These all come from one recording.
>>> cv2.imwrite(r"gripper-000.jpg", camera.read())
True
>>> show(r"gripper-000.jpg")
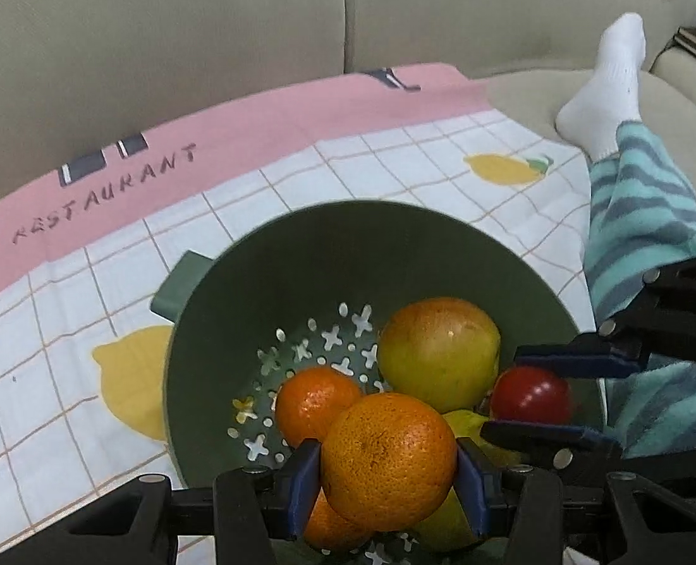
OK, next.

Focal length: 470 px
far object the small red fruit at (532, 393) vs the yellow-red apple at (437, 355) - The yellow-red apple.
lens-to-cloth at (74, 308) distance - 269 millimeters.
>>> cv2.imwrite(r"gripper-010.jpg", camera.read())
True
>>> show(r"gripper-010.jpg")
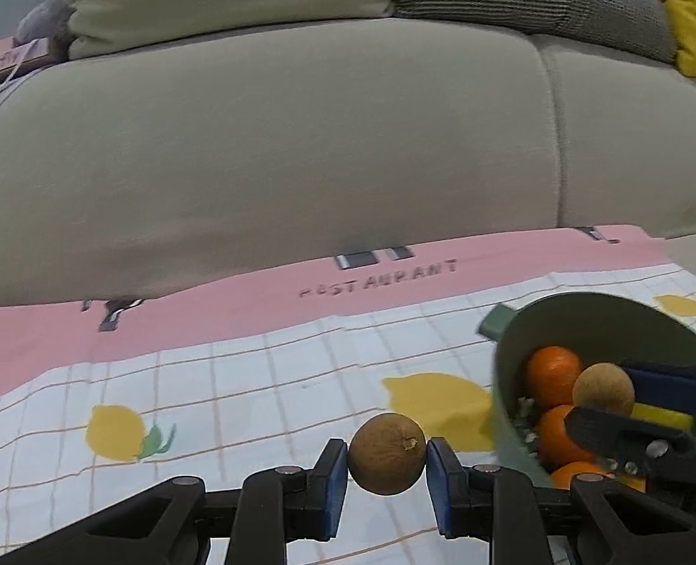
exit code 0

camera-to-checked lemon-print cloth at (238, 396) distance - 340 millimeters.
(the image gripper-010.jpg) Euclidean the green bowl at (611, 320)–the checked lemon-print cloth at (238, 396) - 284 millimeters.
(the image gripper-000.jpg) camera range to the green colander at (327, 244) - 244 millimeters.
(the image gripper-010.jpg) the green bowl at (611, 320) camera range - 306 millimeters.
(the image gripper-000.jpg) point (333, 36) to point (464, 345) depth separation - 226 millimeters.
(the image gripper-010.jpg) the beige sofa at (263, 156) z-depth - 492 millimeters.
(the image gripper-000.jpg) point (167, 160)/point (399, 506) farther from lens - Point (167, 160).
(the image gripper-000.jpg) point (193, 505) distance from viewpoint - 91 millimeters.
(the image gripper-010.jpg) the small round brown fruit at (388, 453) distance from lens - 137 millimeters.
